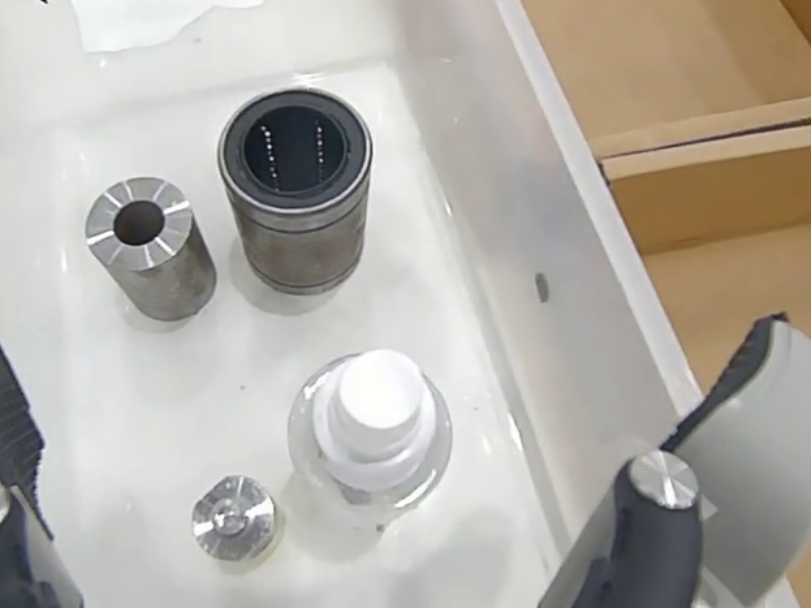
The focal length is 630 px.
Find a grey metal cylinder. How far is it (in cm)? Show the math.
Location: (141, 223)
Opposite edges: (108, 189), (205, 305)
Span in pixels = sqrt((205 - 108)^2 + (305 - 189)^2) = 151 px
Actual span ≈ 5.8 cm
Distance = focal length * actual span / span in pixels = 630 * 5.8 / 151 = 24.2 cm
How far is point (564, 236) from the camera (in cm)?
18.3
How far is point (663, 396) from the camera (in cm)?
14.9
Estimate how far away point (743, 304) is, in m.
0.260
